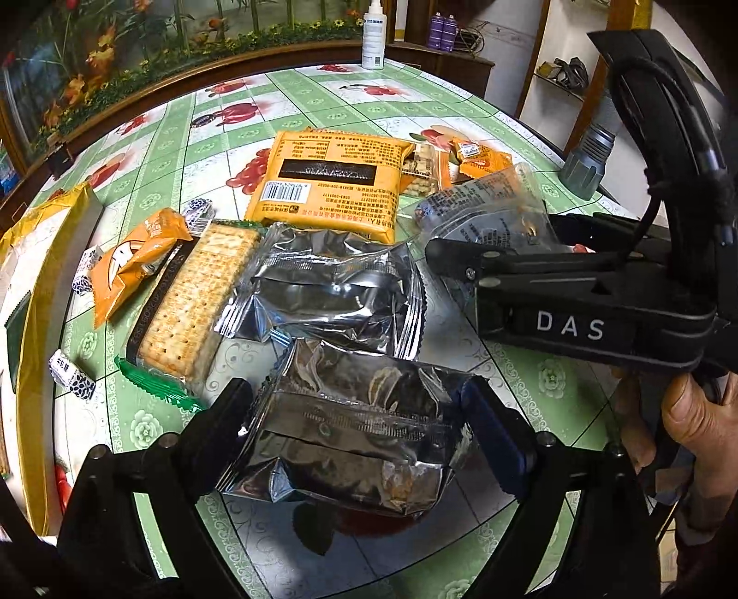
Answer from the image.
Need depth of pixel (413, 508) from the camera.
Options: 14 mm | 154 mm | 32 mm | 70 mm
70 mm
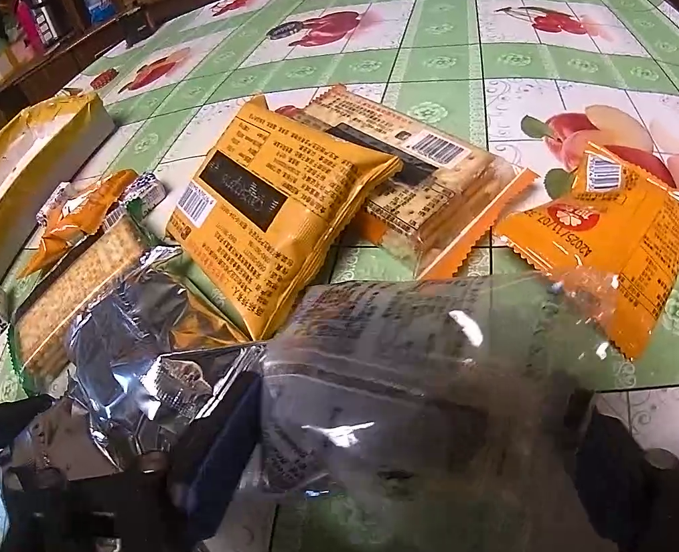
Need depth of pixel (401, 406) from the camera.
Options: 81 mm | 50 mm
81 mm
